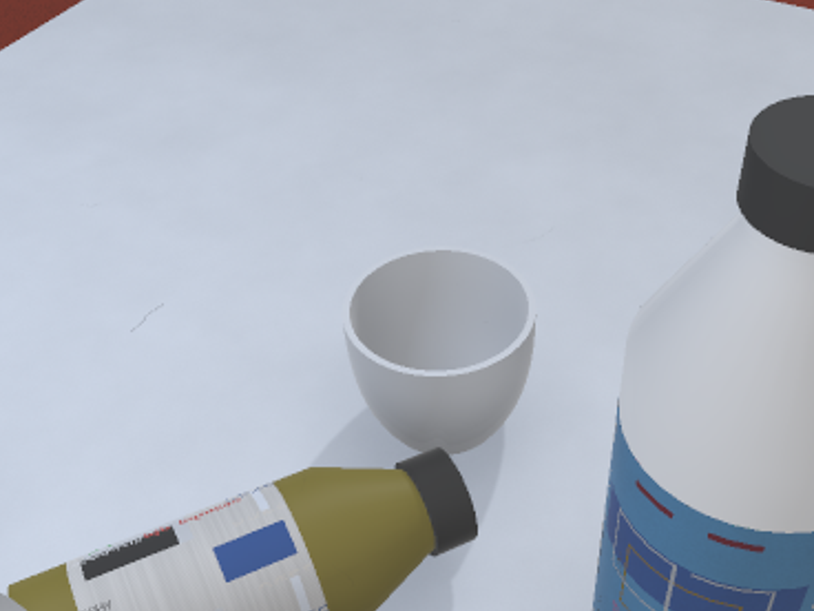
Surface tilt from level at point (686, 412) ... 62°
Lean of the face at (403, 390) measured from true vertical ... 2°
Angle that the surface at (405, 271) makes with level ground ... 89°
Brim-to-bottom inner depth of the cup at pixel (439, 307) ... 4.7 centimeters
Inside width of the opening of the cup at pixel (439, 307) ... 5.7 centimeters
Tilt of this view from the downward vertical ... 48°
